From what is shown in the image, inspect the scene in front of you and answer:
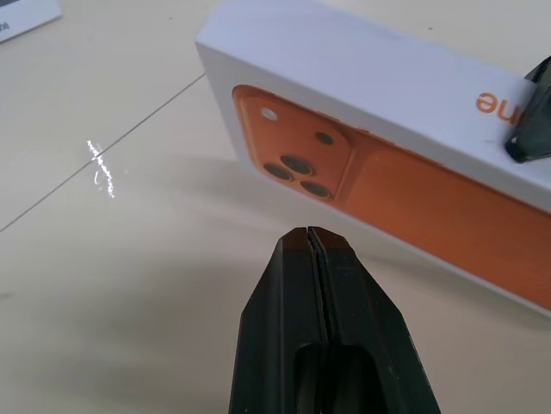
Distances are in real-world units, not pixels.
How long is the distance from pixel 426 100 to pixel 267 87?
0.04 metres

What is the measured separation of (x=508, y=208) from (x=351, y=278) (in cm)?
5.1

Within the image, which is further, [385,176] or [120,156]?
[120,156]

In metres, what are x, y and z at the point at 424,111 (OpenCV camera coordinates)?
(0.036, -0.024, 0.083)

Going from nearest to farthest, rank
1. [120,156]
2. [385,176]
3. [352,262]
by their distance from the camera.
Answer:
1. [352,262]
2. [385,176]
3. [120,156]

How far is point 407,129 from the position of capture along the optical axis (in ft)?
0.27

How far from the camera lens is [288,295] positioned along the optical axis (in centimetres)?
6.5

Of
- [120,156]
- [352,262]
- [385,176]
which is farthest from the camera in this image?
[120,156]

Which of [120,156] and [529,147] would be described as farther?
[120,156]

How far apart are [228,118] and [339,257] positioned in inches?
2.87

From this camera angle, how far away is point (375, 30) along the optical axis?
3.59 inches

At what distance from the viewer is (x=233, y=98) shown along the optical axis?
11.1 centimetres

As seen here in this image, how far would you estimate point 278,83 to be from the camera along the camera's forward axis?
0.302 ft

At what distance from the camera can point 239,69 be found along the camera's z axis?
0.316 ft

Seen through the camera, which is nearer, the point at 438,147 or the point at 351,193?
the point at 438,147

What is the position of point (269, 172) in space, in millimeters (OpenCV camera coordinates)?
(-3, -15, 136)

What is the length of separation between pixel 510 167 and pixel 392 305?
0.04 metres

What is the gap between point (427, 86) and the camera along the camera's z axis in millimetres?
85

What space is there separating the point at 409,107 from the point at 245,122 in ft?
0.18

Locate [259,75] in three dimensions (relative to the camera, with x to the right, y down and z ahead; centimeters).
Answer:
(-0.5, -3.7, 9.4)

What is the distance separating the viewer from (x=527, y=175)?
78mm

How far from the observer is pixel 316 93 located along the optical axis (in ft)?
0.29

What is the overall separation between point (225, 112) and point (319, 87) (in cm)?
4.5
